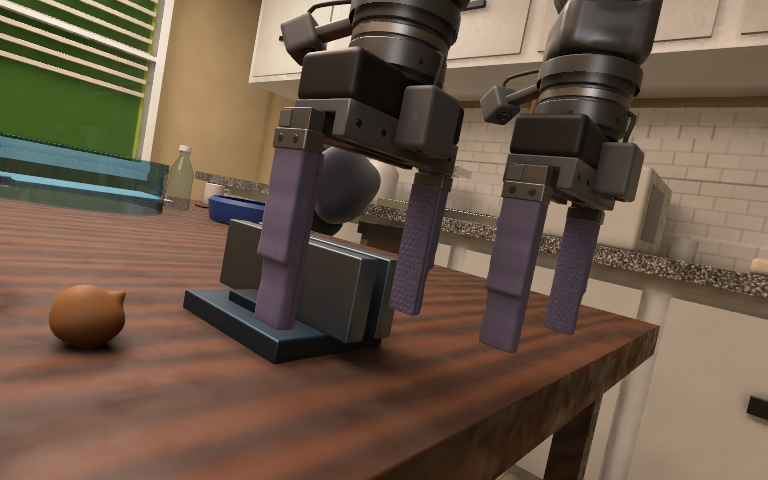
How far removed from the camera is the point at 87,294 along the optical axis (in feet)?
0.906

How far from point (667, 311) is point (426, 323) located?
126.7cm

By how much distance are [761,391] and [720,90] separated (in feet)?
4.154

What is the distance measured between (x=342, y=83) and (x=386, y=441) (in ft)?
0.636

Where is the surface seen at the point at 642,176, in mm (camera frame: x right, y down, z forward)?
(891, -219, 1513)

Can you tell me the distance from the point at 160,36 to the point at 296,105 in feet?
11.631

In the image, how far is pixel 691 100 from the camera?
2042 millimetres

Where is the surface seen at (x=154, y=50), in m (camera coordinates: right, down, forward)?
(-1.661, -1.371, 3.176)

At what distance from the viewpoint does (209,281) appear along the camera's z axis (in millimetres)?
526

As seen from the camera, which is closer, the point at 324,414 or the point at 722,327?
the point at 324,414

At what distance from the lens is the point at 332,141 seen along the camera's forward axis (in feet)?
0.846

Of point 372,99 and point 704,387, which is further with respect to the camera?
point 704,387

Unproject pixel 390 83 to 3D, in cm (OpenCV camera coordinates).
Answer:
(0.4, -8.8, 24.6)

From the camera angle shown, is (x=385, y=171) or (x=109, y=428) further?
(x=385, y=171)

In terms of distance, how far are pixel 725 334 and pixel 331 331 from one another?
144.5 centimetres

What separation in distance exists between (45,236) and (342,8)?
8.433ft

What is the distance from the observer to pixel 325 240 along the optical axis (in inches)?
16.23

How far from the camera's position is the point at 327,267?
13.82 inches

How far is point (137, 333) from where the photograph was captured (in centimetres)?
32.4

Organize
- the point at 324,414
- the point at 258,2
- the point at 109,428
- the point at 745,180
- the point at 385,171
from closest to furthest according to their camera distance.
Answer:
the point at 109,428 < the point at 324,414 < the point at 745,180 < the point at 385,171 < the point at 258,2

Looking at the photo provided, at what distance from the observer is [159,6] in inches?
124.93

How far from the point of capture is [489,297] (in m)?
0.286

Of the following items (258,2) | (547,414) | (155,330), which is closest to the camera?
(155,330)
